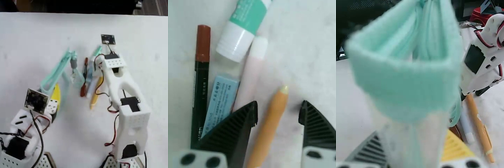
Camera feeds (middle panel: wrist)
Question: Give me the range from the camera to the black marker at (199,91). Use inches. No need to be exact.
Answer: Close to 5 inches.

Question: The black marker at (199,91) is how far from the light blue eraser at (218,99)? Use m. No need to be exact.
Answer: Estimated: 0.02 meters.

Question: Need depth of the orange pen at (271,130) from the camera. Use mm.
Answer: 139 millimeters, roughly.

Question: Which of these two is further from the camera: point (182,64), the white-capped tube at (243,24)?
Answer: Point (182,64), I'd say.

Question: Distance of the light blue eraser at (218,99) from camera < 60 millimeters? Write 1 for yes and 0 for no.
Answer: 0

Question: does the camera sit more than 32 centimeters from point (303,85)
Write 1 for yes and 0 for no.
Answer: 0

